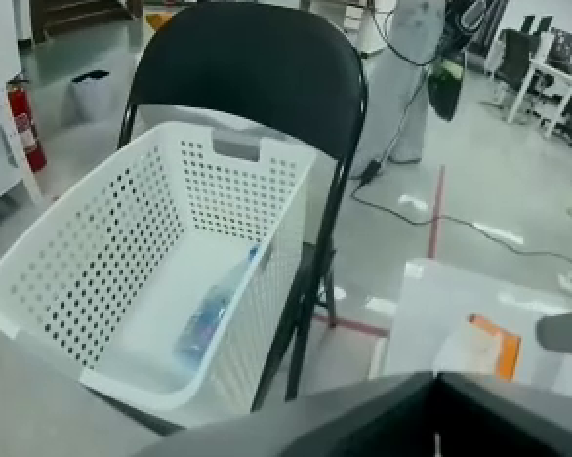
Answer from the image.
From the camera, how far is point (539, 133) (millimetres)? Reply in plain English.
From the viewpoint of this photo, point (539, 133) is 2300 mm away.

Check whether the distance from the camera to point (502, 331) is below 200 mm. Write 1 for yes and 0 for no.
0

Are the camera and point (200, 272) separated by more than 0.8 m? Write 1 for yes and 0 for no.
0

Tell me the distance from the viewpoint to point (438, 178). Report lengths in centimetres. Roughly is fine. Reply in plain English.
The estimated depth of point (438, 178) from the camera is 150 cm.

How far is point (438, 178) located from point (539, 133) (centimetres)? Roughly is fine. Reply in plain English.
The 3D distance between point (438, 178) and point (539, 133) comes to 215 cm.

